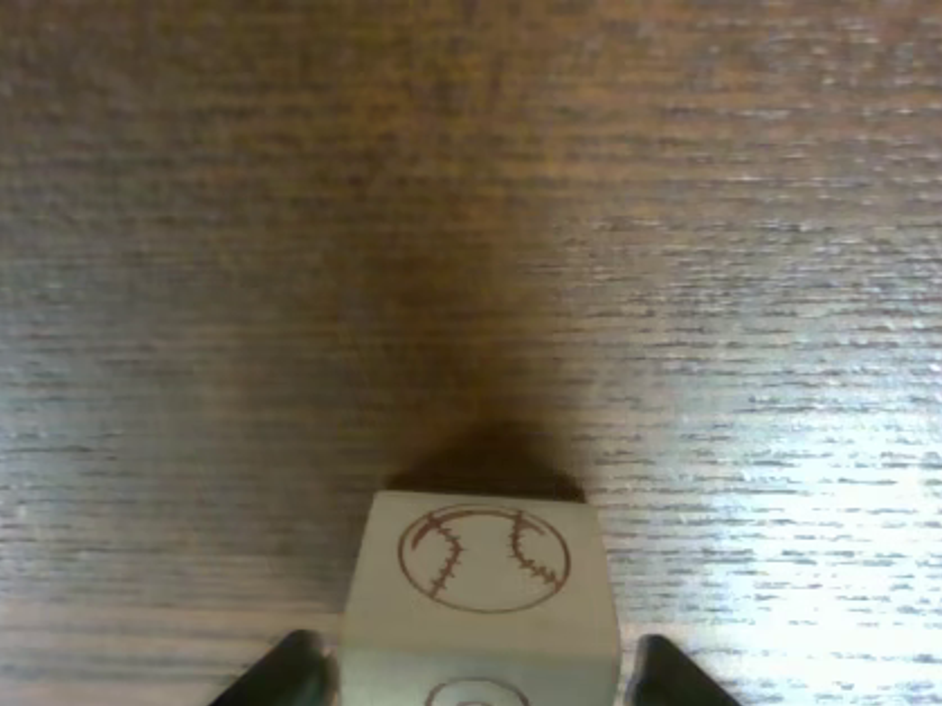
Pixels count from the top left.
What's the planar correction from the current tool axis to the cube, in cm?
Right: 0.1 cm, up: 1.6 cm.
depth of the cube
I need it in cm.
7.9 cm.
